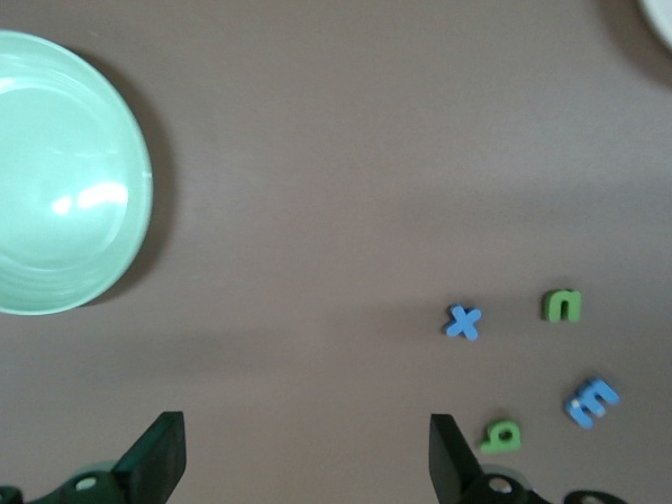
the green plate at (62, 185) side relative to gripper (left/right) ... left
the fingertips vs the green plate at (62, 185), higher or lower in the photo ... lower
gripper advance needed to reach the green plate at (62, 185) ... 0.177 meters
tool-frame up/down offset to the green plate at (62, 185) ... up by 0.116 meters
